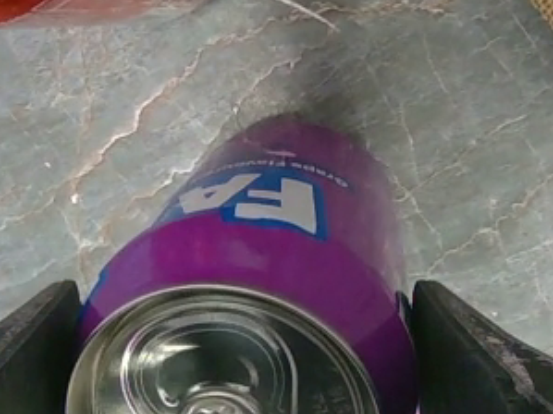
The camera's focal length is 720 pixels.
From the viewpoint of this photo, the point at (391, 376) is 11.7 centimetres away.
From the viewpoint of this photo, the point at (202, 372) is 9.9 centimetres away.
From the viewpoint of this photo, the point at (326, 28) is 21.2 centimetres away.
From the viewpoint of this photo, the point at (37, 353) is 11.4 centimetres away.
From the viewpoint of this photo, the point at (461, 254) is 22.2 centimetres away.
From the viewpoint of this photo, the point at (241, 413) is 11.2 centimetres away.
